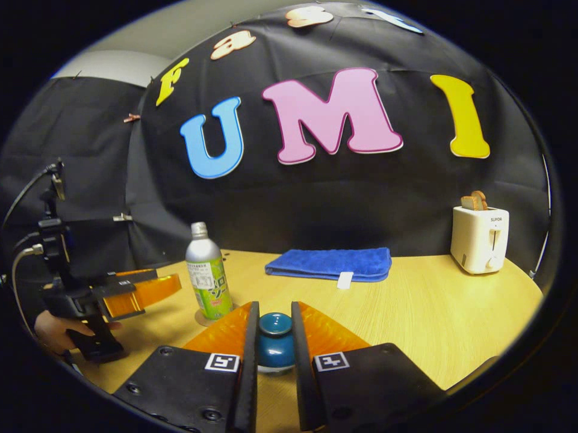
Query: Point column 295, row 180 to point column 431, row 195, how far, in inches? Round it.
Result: 17 in
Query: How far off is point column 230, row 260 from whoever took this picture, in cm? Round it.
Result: 72 cm
